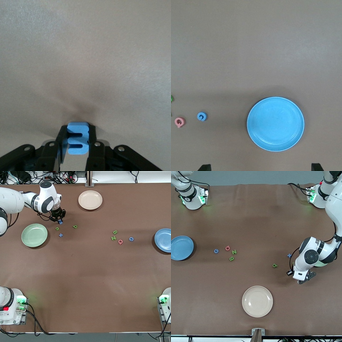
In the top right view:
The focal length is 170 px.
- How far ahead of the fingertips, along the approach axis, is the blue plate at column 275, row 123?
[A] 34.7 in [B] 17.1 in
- [B]
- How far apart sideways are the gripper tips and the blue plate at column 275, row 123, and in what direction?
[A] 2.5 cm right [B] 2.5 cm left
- [A]
